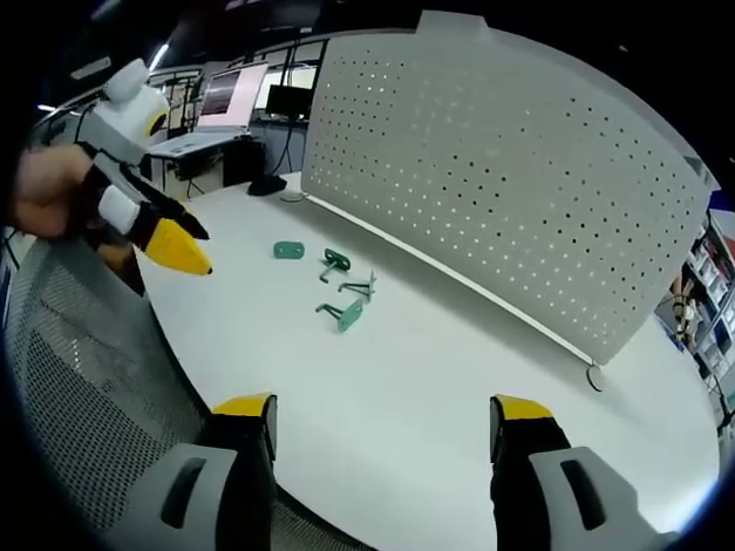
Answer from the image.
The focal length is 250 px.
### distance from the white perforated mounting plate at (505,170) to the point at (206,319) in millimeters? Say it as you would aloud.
Four hundred twelve millimetres.

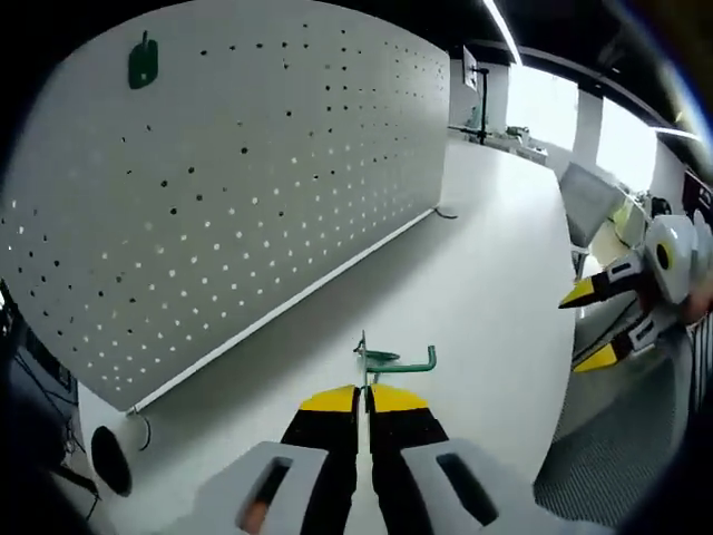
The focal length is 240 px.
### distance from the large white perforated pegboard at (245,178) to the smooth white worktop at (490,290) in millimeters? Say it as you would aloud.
Three hundred fifty millimetres.

